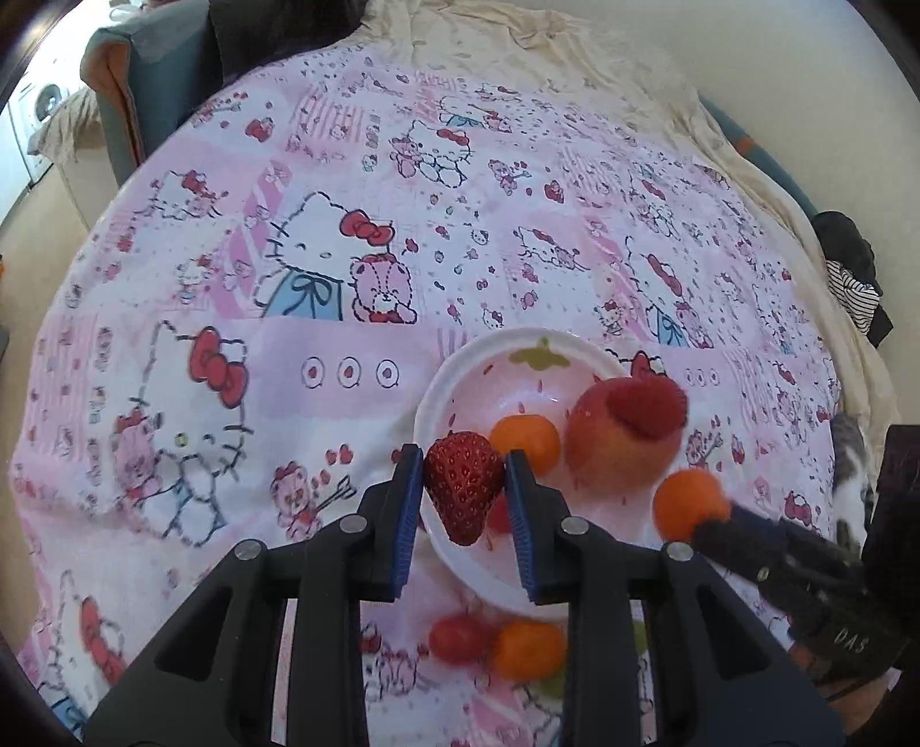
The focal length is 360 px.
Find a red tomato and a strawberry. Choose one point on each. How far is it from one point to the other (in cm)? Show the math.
Red tomato: at (458, 639), depth ~ 14.4 cm
Strawberry: at (464, 473), depth ~ 10.6 cm
Offset in the image plane ~ 10.8 cm
Depth offset = 14.4 - 10.6 = 3.8 cm
Distance = sqrt(offset in the image plane**2 + depth offset**2) = sqrt(10.8**2 + 3.8**2) = 11.4 cm
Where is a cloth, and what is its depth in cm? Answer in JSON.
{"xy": [193, 418], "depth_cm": 15.5}
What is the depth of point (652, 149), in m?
0.618
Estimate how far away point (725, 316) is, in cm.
36.1
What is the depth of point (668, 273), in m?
0.355
